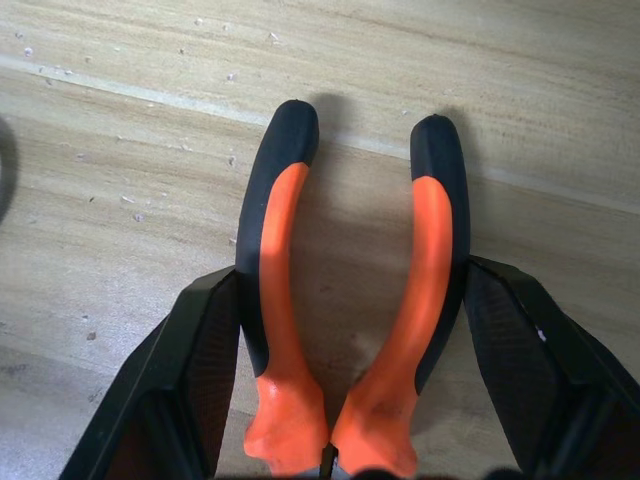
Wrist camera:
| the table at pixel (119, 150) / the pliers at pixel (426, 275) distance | 9.4 centimeters |
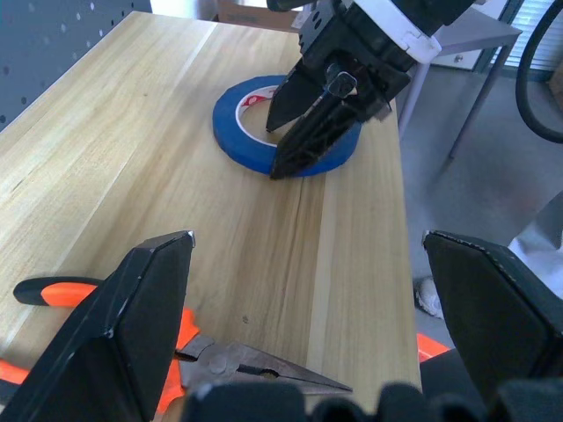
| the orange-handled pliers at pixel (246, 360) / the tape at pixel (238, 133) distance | 16.2 centimeters |
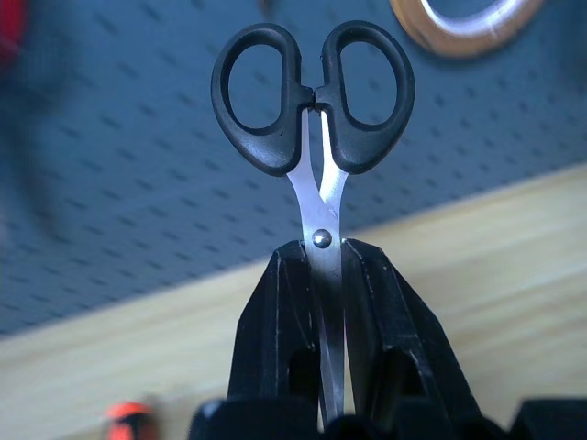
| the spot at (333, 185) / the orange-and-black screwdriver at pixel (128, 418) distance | 22.1 centimeters |
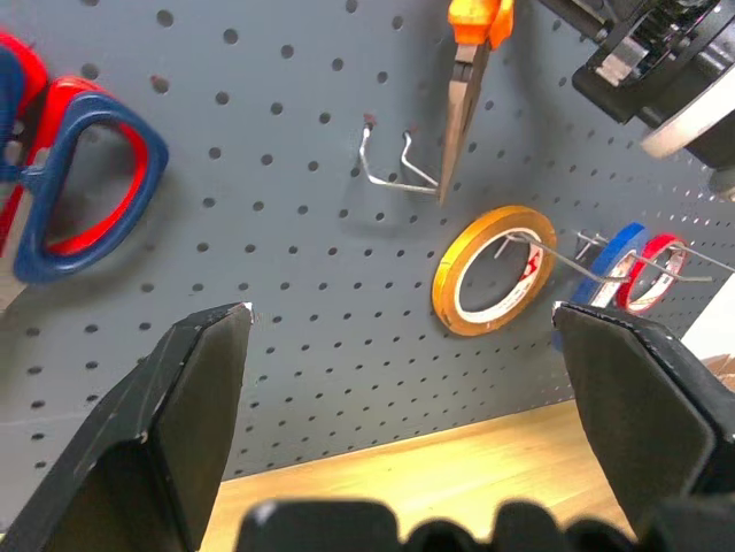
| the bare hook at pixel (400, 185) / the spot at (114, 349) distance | 17.2 centimeters |
